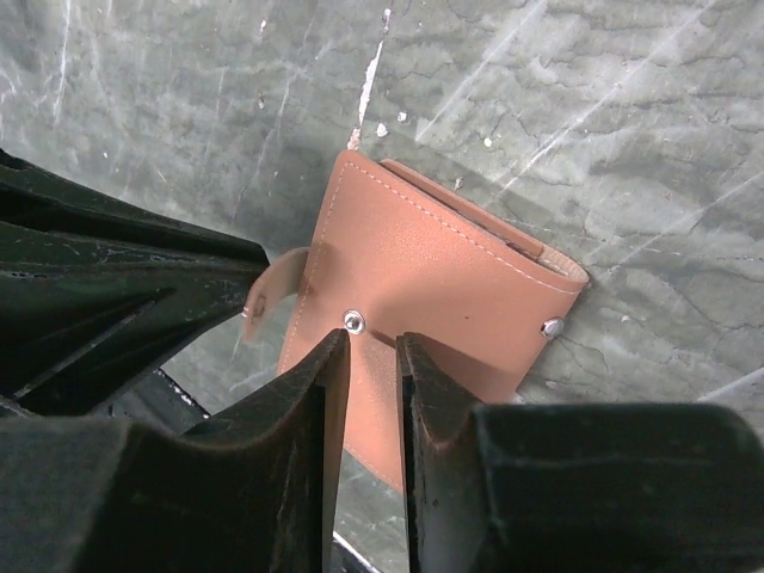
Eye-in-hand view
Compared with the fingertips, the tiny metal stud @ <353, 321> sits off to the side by 0.9 cm left.
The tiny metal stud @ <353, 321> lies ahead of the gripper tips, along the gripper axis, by 0.8 cm.
